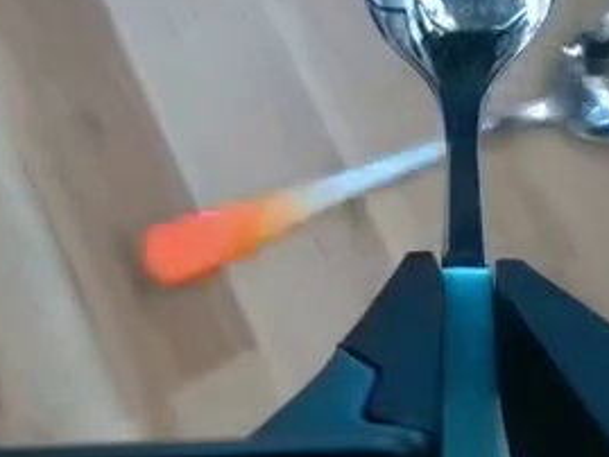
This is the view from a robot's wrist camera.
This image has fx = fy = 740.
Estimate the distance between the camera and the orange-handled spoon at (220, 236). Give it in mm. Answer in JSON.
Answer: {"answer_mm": 209}
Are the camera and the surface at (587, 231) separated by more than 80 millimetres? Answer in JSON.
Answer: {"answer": true}
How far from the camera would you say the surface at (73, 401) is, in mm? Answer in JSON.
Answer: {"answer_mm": 217}
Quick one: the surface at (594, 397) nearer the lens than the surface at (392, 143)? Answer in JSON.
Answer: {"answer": true}
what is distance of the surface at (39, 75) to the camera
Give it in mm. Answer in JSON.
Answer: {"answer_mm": 231}
